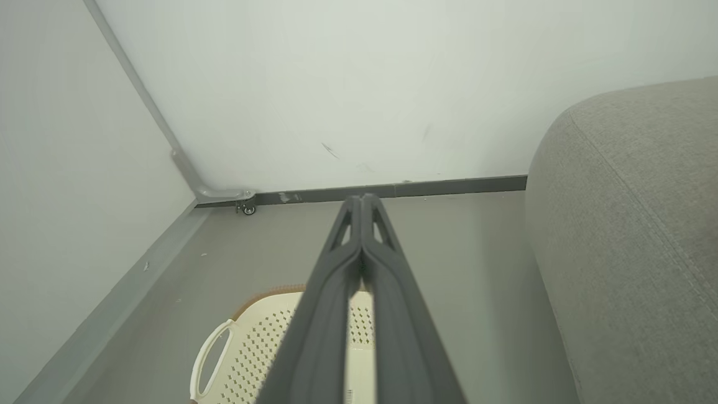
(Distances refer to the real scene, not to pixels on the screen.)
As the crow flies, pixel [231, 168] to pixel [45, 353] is 62.3 cm.
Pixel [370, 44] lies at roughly 66.9 cm from the camera.
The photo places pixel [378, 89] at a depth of 72.8 cm.
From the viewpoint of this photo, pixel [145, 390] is 60.7 cm away.
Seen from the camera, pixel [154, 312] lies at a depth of 76.8 cm.
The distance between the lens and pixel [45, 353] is 58.6 cm.
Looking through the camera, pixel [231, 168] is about 98.0 cm away.
